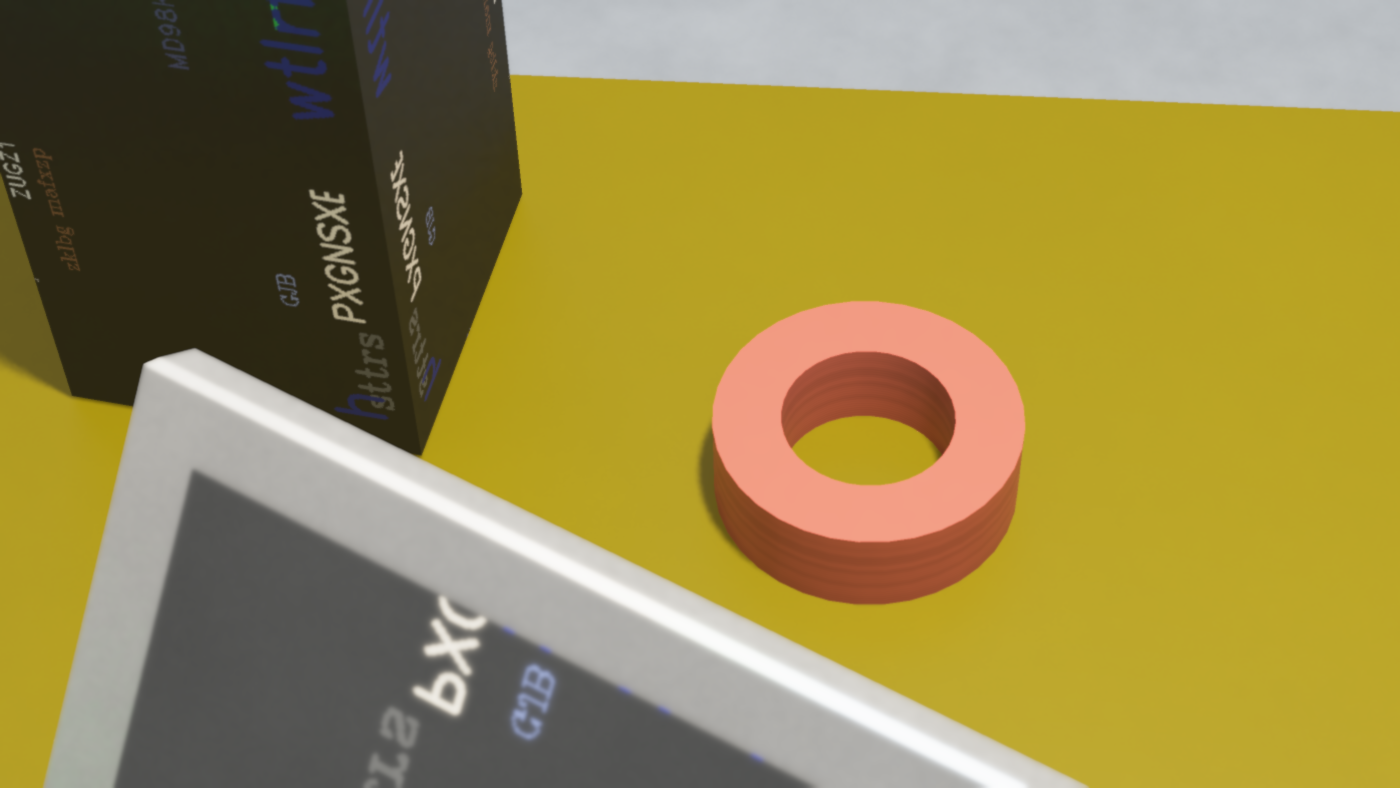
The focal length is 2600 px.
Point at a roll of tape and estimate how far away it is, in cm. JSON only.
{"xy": [857, 522], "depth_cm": 46.0}
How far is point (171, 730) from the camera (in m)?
0.28
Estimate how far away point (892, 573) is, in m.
0.47
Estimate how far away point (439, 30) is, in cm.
46.1
